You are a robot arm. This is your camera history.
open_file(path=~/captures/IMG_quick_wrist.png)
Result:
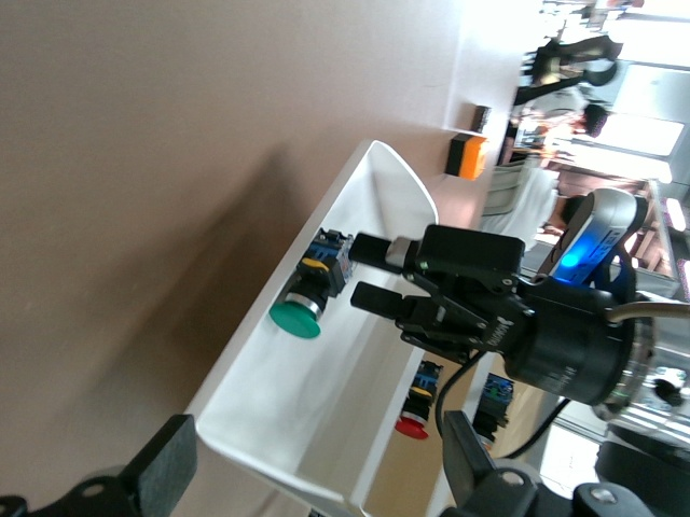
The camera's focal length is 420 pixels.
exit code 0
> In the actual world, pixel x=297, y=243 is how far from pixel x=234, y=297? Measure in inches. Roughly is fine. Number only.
5
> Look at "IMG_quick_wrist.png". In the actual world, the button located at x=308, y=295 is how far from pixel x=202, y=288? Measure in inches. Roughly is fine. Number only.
4
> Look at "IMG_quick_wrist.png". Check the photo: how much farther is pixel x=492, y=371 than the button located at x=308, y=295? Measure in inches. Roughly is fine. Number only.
5
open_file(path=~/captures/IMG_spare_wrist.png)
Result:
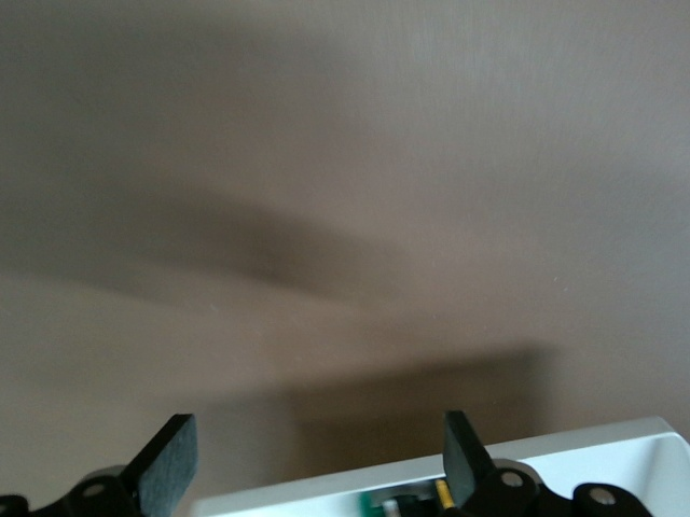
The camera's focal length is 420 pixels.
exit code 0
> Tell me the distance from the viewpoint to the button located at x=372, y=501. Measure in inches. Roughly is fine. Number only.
8
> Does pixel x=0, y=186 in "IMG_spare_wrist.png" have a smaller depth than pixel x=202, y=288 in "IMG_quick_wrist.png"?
Yep
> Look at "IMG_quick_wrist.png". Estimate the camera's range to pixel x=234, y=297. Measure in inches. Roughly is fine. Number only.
15
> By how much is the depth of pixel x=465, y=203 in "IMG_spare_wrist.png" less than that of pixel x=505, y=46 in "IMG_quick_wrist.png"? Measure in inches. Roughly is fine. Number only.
33
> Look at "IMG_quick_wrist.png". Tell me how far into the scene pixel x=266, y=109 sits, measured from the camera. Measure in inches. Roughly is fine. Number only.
13
